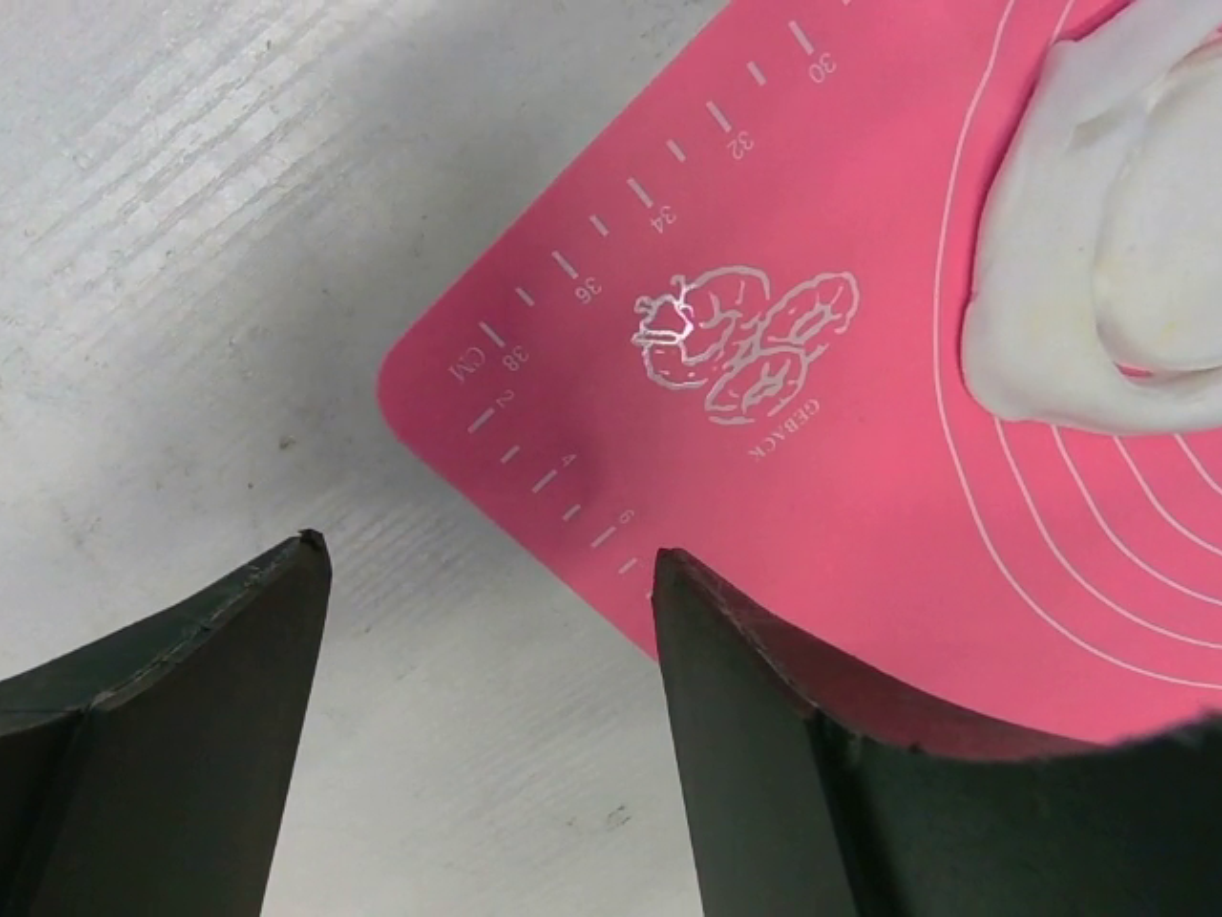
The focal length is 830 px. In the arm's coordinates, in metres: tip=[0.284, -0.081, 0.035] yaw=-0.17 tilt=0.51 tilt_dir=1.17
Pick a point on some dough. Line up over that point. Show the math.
Dough: pixel (1152, 256)
Where the gripper would land: (475, 504)
Gap right in the image ≈ 0.131 m
Gap up in the image ≈ 0.051 m
Image right, in the arm's axes = (cos(yaw), sin(yaw)) = (cos(-0.17), sin(-0.17)) = (0.986, -0.169)
Image up, in the arm's axes = (-sin(yaw), cos(yaw)) = (0.169, 0.986)
Move = gap right · image right + gap up · image up = 0.131 · (0.986, -0.169) + 0.051 · (0.169, 0.986) = (0.138, 0.028) m
Goal = tip + move = (0.284, -0.081) + (0.138, 0.028) = (0.422, -0.053) m
Length of the move = √(0.138² + 0.028²) = 0.141 m
Lined up already (within 0.02 m)? 0.141 ≥ 0.02, so no
